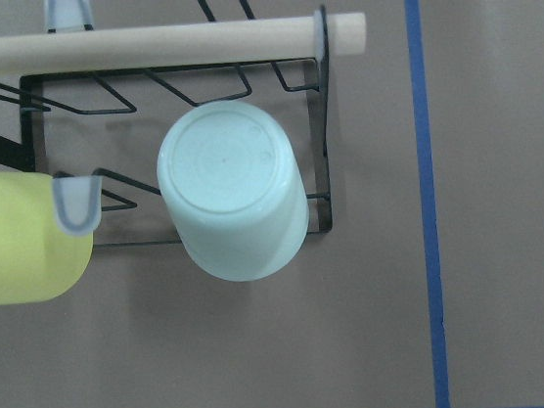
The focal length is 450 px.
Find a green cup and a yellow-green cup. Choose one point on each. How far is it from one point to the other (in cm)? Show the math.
Green cup: pixel (238, 201), depth ≈ 18.5 cm
Yellow-green cup: pixel (12, 240), depth ≈ 20.5 cm
Gap in the image plane ≈ 10.5 cm
Depth gap = 20.5 - 18.5 = 2.0 cm
Straight-line distance = √(gap in the image plane² + depth gap²) = √(10.5² + 2.0²) = 10.7 cm
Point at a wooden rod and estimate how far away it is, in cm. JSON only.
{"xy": [159, 44], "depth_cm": 17.2}
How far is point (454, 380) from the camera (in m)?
0.328
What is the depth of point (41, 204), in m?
0.224
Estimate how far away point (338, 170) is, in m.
0.339
